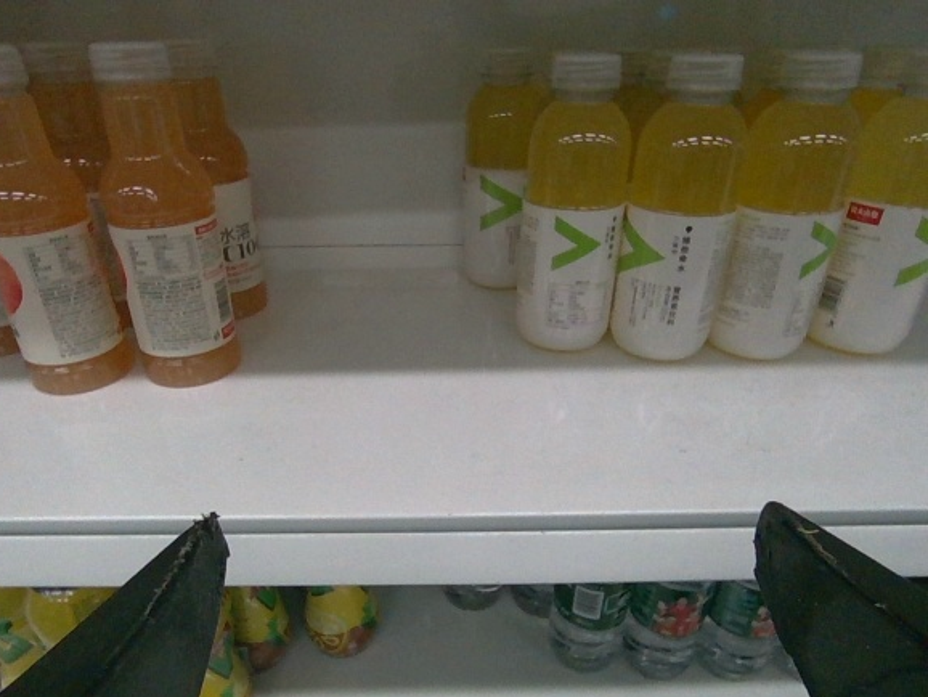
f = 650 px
The red label at <861, 212> — left of the gripper or not? Answer: no
Would moving the gripper 100 millimeters in its pointing direction leave it still before the red label at <861, 212>? Answer: yes
